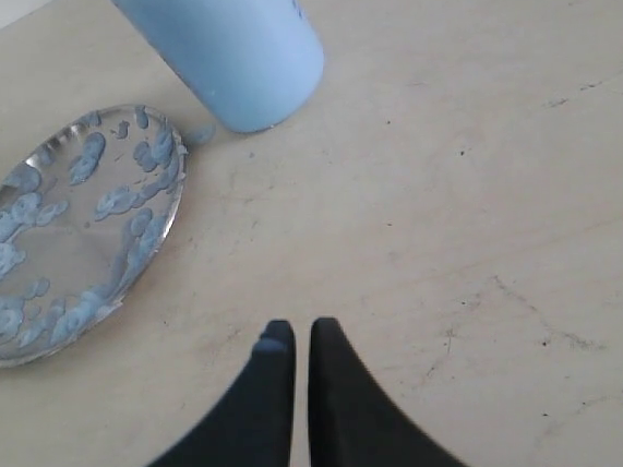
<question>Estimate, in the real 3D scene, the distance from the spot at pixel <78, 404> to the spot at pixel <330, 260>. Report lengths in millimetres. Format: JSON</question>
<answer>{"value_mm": 165}</answer>
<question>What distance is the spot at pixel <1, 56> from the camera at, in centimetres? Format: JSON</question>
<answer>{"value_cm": 61.5}</answer>
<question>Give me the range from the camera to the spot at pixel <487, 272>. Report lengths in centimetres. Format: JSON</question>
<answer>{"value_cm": 24.0}</answer>
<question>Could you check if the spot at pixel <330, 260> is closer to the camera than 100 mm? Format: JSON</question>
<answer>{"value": false}</answer>
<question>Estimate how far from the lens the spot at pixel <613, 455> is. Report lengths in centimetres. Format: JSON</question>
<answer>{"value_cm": 18.9}</answer>
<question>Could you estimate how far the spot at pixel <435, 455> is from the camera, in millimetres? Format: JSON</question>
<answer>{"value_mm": 68}</answer>
